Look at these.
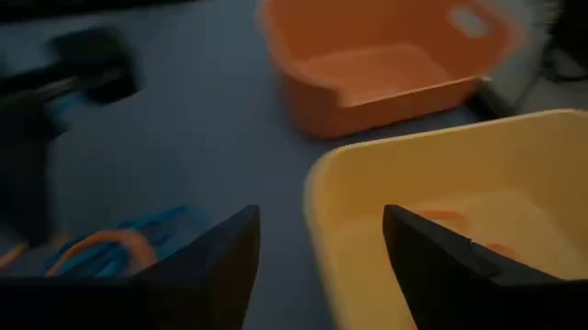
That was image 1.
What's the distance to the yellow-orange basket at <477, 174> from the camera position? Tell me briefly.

215 mm.

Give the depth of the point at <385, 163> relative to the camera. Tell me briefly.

Looks like 185 mm.

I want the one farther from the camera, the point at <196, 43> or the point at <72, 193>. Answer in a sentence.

The more distant is the point at <196, 43>.

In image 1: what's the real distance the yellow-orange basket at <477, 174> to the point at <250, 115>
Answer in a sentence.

They're about 205 mm apart.

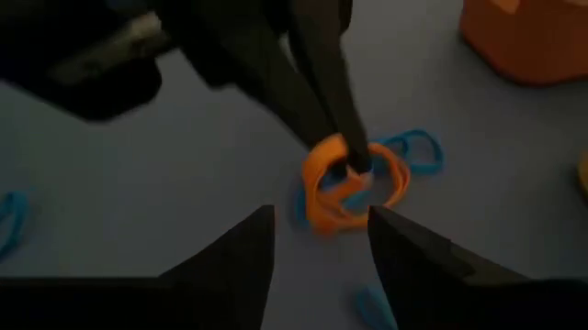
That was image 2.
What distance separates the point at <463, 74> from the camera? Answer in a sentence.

The camera is 282 mm from the point at <463, 74>.

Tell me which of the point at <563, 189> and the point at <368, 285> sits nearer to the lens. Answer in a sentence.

The point at <368, 285> is closer to the camera.

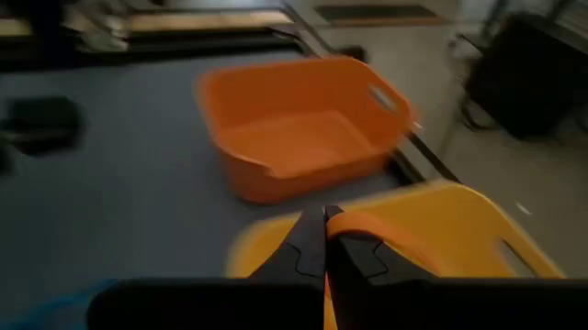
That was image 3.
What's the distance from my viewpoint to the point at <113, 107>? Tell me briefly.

Estimated at 374 mm.

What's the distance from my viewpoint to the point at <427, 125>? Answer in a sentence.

The camera is 1886 mm from the point at <427, 125>.

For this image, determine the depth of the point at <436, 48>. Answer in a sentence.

It's 2721 mm away.

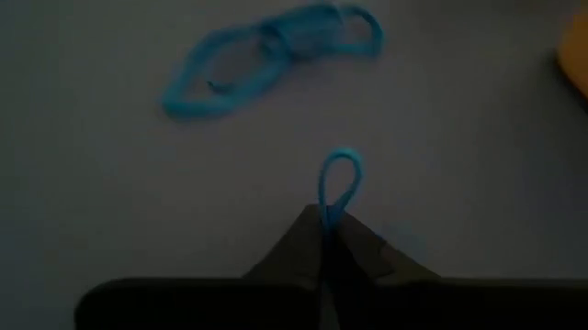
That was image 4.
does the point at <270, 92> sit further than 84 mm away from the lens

Yes

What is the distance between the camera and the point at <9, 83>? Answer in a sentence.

It's 141 mm away.

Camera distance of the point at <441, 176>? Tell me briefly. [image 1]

208 mm from the camera.

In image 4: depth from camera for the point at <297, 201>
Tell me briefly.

About 119 mm.

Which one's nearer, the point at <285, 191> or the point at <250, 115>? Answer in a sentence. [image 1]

The point at <285, 191> sits closer.

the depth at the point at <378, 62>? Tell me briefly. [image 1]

Depth: 345 mm.

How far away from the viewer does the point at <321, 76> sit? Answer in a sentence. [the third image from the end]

It's 90 mm away.

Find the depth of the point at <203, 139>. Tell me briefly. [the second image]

About 240 mm from the camera.

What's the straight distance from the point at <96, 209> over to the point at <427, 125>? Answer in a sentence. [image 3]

It's about 1930 mm.

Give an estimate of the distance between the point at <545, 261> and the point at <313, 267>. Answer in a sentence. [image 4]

It's about 105 mm.

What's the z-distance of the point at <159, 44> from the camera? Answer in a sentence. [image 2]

Its depth is about 104 mm.

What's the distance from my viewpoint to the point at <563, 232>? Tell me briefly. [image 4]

Somewhere near 118 mm.

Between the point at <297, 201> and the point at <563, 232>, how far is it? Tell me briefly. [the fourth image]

~107 mm

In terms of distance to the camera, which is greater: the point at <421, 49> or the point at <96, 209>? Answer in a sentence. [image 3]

The point at <421, 49> is further away.

